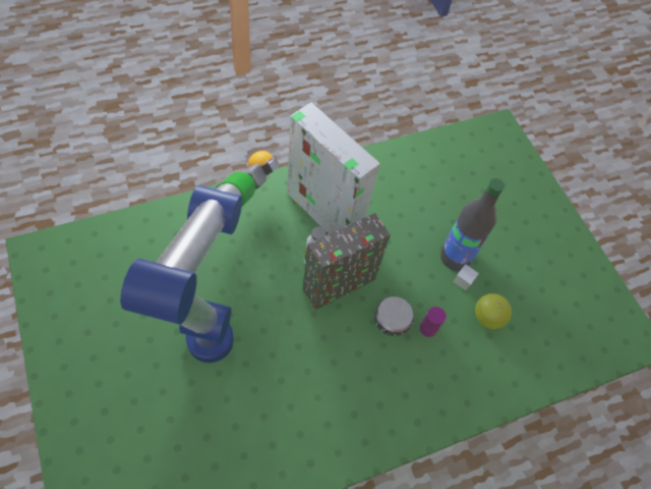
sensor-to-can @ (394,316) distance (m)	1.33
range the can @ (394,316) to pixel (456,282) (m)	0.19
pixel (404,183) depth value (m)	1.55
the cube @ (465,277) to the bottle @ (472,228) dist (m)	0.16
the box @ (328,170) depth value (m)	1.27
